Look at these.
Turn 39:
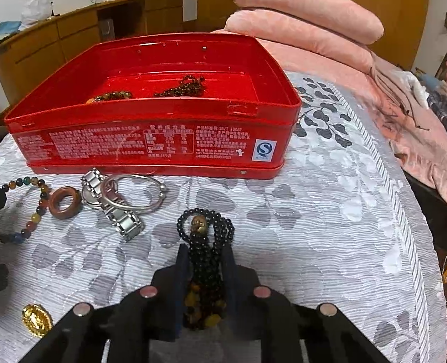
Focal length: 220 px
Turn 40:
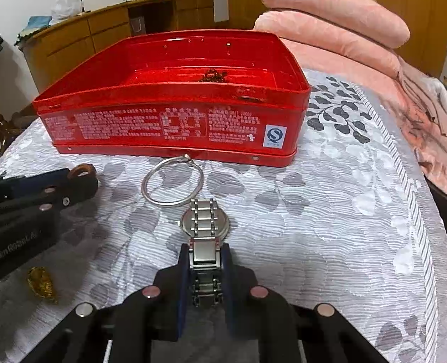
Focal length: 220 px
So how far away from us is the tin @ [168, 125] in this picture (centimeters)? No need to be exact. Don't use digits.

sixteen centimetres

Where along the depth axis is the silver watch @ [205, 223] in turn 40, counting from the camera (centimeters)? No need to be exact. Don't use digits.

thirteen centimetres

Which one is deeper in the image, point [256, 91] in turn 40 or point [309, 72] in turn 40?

point [309, 72] in turn 40

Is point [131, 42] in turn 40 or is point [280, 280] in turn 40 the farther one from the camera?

point [131, 42] in turn 40

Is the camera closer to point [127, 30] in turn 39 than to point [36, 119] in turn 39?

no

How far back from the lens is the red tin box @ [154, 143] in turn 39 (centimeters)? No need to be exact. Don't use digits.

fifteen centimetres

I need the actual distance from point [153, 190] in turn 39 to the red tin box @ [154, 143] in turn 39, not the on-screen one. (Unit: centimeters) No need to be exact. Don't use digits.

four centimetres

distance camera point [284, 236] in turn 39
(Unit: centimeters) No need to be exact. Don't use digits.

fourteen centimetres

